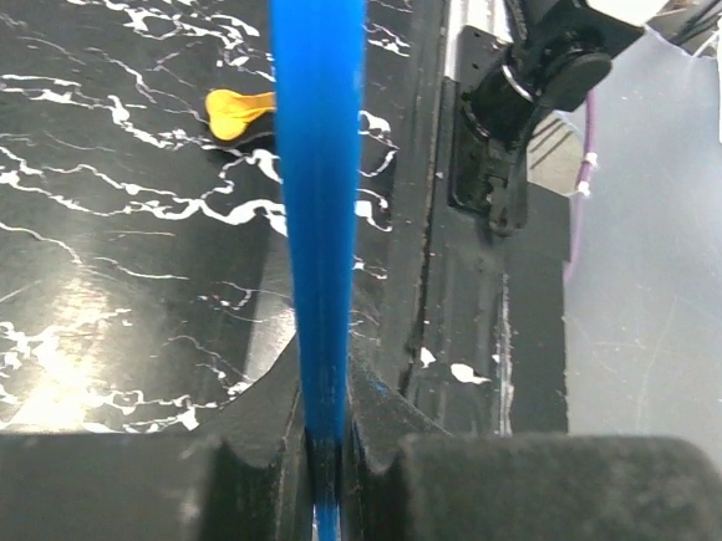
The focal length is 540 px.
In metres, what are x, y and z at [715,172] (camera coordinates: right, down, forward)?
(0.372, -0.103, 0.583)

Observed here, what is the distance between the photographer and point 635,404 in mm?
421

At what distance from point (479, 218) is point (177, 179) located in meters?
0.232

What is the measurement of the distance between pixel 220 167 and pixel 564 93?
241 mm

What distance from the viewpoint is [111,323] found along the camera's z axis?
0.297 m

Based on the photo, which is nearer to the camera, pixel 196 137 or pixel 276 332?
pixel 276 332

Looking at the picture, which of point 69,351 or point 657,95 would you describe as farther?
point 657,95

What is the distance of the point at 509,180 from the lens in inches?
17.70

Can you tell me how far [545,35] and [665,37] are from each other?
1.324ft

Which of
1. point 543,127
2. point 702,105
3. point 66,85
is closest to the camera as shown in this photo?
point 66,85

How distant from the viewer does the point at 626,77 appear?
1.923 feet

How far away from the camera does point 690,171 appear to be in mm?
567

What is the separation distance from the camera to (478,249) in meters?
0.423

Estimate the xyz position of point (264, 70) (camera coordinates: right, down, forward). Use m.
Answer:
(-0.074, -0.152, 0.406)

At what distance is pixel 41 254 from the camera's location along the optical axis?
0.971 feet

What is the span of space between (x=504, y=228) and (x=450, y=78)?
0.151 m

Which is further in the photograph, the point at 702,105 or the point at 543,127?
the point at 702,105

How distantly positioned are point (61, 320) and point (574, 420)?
34.6 cm

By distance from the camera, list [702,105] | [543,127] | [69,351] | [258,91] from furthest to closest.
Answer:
[702,105]
[543,127]
[258,91]
[69,351]

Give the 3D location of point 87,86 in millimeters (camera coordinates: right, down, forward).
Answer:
(-181, -122, 346)

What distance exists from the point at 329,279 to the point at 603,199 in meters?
0.496

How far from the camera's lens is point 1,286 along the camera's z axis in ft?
0.925

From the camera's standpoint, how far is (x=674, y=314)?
47.6 centimetres
